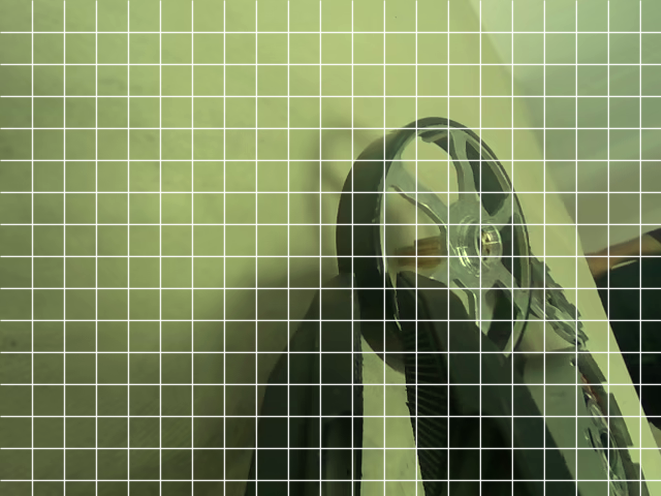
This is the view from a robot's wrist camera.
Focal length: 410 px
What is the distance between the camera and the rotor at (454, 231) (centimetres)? 13.2 centimetres
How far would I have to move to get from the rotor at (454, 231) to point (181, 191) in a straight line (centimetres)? 8.4 centimetres
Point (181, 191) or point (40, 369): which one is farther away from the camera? point (181, 191)
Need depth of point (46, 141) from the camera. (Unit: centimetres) 8.0 centimetres
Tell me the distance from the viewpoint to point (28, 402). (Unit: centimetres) 6.5 centimetres
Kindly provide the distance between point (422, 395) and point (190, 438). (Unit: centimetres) 4.8 centimetres
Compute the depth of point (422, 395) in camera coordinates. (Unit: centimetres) 7.4 centimetres
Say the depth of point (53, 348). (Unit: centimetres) 7.0 centimetres
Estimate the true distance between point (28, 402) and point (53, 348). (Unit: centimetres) 0.9 centimetres
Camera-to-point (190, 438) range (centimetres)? 8.2 centimetres
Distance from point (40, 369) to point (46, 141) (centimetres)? 4.5 centimetres
